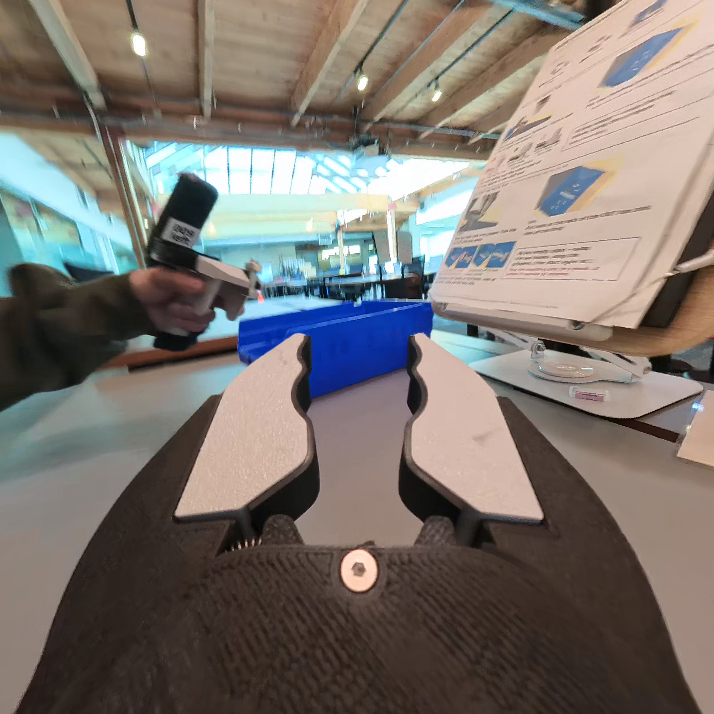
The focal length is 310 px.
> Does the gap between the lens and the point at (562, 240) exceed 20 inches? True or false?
false
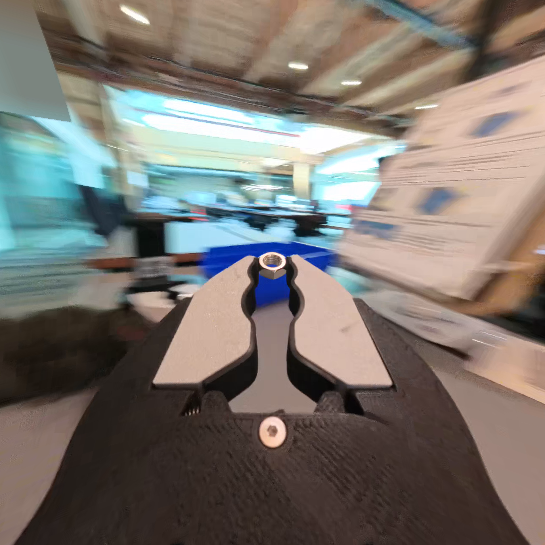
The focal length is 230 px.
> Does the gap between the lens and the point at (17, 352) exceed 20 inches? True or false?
false
